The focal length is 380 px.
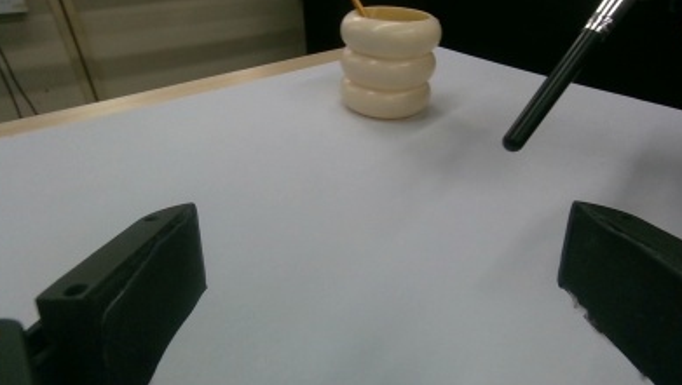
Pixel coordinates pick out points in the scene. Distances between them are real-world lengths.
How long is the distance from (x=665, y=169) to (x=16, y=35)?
1.56 meters

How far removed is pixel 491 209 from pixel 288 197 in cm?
15.4

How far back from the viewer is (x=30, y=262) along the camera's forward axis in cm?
22.8

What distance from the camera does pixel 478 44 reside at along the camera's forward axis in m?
0.94

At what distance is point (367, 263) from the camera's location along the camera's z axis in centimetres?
23.7

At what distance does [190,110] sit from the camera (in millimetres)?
413

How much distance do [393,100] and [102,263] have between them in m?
0.36

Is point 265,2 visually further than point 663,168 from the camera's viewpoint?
Yes

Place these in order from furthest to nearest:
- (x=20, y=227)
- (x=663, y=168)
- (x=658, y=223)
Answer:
(x=663, y=168), (x=658, y=223), (x=20, y=227)

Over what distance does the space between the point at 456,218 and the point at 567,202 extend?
0.10 meters

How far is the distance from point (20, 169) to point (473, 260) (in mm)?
360

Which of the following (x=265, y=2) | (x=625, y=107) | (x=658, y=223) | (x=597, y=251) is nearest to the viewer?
(x=597, y=251)

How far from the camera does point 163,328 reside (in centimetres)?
7.3

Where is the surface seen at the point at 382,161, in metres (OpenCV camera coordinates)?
(0.038, -0.028, 0.340)

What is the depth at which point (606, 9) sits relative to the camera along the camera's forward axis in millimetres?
198

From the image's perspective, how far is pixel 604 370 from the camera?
0.18 meters

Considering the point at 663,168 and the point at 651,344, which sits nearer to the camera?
the point at 651,344

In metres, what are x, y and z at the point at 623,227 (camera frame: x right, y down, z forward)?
(0.055, 0.007, 0.073)

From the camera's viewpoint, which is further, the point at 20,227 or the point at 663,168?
the point at 663,168

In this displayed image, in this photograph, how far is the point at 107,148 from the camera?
0.34 m

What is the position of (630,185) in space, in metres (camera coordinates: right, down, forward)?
(0.250, -0.006, 0.322)

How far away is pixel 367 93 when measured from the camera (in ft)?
1.30

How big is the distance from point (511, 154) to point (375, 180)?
0.14m
